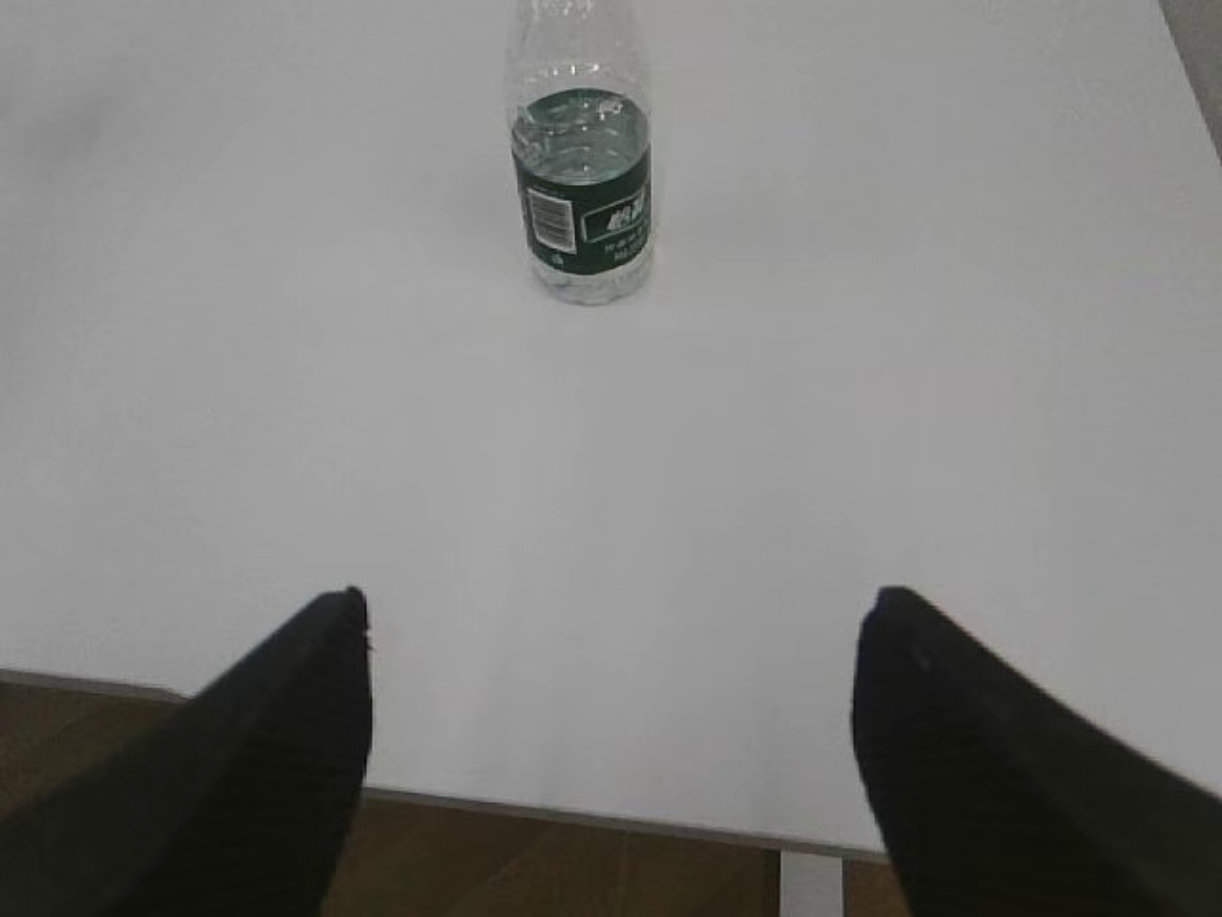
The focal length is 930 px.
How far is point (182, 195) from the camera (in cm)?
48.3
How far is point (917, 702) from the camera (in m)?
0.099
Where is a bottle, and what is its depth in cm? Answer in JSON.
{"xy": [575, 62], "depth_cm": 35.9}
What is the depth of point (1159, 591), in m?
0.357
